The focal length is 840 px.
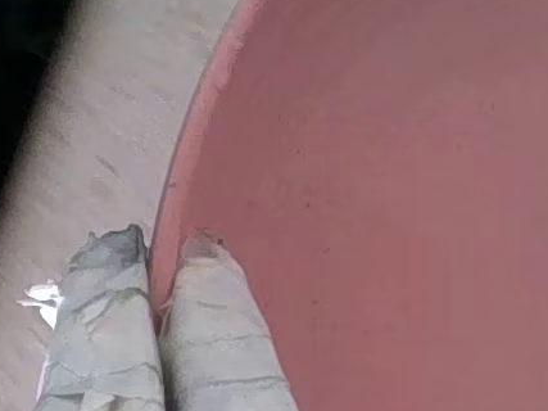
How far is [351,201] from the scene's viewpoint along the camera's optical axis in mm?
188

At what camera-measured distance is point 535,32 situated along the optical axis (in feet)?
0.69

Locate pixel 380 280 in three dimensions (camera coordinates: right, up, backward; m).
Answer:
(0.022, -0.016, -0.191)

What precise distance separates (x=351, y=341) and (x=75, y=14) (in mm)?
97

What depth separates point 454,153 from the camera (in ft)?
0.66

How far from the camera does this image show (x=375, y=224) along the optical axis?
0.627ft

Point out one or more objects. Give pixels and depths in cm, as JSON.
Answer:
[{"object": "plate", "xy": [526, 278], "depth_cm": 21.1}]

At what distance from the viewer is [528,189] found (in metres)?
0.21

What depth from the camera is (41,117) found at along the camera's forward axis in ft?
0.64

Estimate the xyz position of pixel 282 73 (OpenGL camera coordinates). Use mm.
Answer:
(1, 25, -170)

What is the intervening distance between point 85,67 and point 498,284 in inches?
4.20

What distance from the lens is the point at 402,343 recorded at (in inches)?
7.59

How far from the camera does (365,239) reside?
0.622ft
